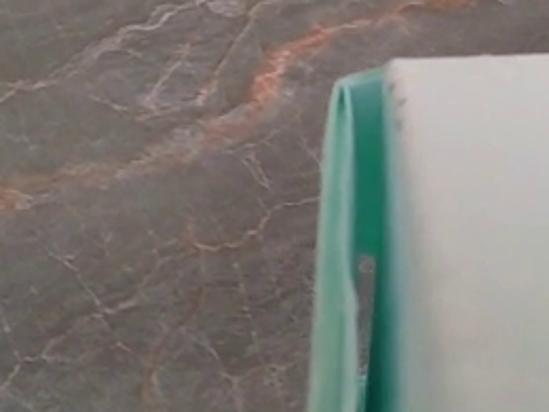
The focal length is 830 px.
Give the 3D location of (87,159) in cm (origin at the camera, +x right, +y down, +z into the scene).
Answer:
(-4.7, -1.2, 21.6)

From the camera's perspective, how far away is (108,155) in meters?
0.216

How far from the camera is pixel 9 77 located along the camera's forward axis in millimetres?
225

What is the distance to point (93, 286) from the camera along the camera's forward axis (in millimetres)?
202

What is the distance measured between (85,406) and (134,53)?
9.4cm

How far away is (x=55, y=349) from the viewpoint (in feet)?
0.641

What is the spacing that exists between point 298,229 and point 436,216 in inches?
6.22

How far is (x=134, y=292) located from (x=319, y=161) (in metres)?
0.057

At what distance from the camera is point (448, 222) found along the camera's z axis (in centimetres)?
5.1

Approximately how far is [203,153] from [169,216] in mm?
19

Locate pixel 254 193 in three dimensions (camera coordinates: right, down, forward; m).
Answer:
(-0.005, -0.003, 0.213)

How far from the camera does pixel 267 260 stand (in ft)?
0.674

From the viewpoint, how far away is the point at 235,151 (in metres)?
0.218

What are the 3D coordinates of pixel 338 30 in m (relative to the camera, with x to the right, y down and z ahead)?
(0.019, -0.050, 0.235)

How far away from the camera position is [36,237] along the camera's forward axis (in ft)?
0.678

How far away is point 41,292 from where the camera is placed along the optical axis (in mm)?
201
